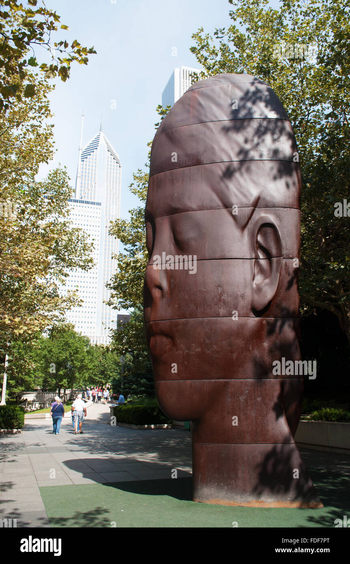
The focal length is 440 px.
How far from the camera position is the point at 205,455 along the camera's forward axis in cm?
682

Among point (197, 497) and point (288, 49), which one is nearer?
point (197, 497)

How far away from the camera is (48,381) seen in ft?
161

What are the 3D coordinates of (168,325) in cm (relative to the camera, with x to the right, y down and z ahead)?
(-11, 73, 733)

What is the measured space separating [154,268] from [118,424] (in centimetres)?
1962

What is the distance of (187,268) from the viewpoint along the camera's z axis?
24.0 feet

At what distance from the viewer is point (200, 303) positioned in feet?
23.5

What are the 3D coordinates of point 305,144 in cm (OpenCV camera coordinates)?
(469, -496, 1584)

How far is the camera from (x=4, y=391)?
30.3m

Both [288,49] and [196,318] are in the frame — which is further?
[288,49]

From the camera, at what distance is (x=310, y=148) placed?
16062 millimetres

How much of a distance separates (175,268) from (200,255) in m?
0.49

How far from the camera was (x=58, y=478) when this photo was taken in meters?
9.55

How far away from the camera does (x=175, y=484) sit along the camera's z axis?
28.2 ft

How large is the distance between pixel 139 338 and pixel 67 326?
3948mm

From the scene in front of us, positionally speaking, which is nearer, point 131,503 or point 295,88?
point 131,503

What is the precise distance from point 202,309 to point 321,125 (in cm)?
1234

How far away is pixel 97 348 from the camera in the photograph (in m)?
71.6

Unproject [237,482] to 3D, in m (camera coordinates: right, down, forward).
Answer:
(0.93, 2.97, 6.53)

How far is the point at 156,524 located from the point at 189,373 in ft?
7.15

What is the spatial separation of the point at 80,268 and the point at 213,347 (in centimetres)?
2013

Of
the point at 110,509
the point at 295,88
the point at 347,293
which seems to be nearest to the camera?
the point at 110,509

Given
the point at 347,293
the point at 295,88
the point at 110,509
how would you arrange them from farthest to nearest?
the point at 295,88 > the point at 347,293 > the point at 110,509
